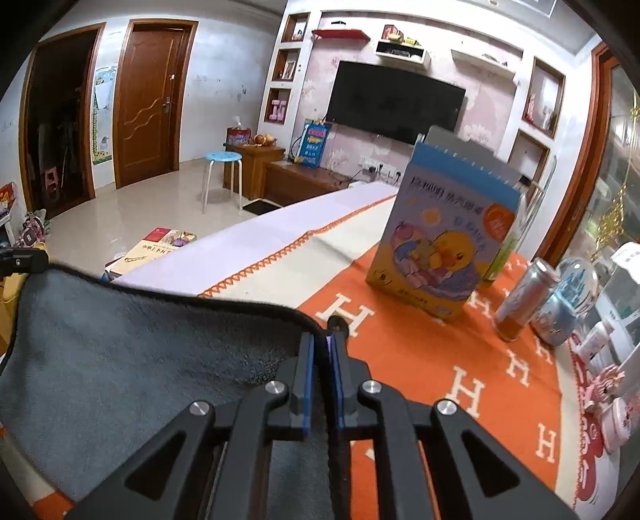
Estimate the camera's range to point column 506, row 259.

306 millimeters

Camera-to-point column 138, row 411 range?

107 millimeters

Which has the larger depth value, point column 343, row 371 or point column 255, row 143?

Point column 255, row 143

what depth is point column 355, row 465 at

131 millimeters

what is distance of point column 449, row 234 to the camera

220 millimeters

Estimate the distance that separates point column 255, row 143 and point column 449, row 234.

2373 millimeters

Please report the distance between the lens and point column 332, row 318.

236 millimeters

